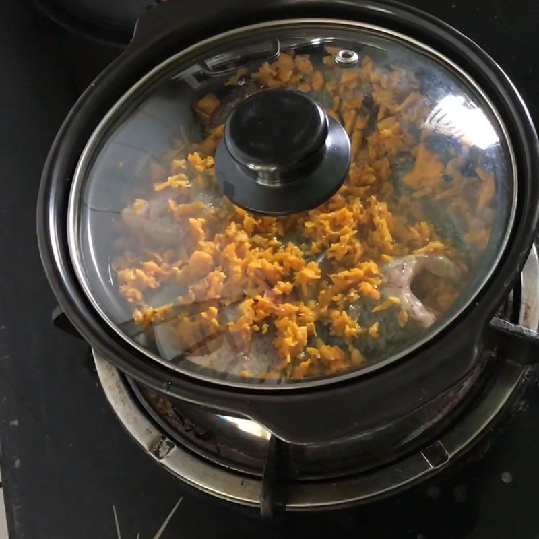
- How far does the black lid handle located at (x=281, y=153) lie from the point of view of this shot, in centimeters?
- About 44.3 centimeters.
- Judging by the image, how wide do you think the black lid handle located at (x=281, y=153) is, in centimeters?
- About 5.9 centimeters.
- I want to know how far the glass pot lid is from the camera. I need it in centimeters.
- About 45.7 centimeters.
